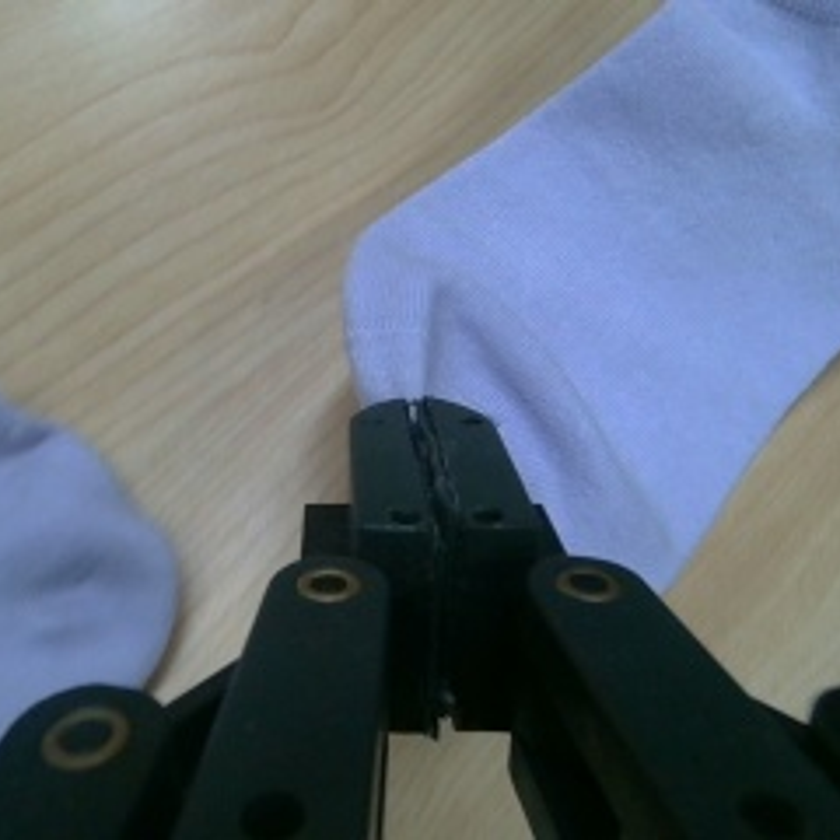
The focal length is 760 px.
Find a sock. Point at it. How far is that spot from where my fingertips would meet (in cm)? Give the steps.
Where the fingertips would meet: at (401, 470), depth ≈ 11.4 cm
Sock: at (617, 288), depth ≈ 16.8 cm
Ahead = object depth − fingertip depth = 16.8 − 11.4 = 5.4 cm
Right of the fingertips ≈ 5.3 cm
Down from the fingertips ≈ -3.7 cm
Straight-line distance = √(ahead² + right² + down²) = √(5.4² + 5.3² + (-3.7)²) = 8.4 cm
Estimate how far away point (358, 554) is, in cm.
8.0
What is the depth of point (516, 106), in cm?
20.5
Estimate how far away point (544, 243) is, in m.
0.165
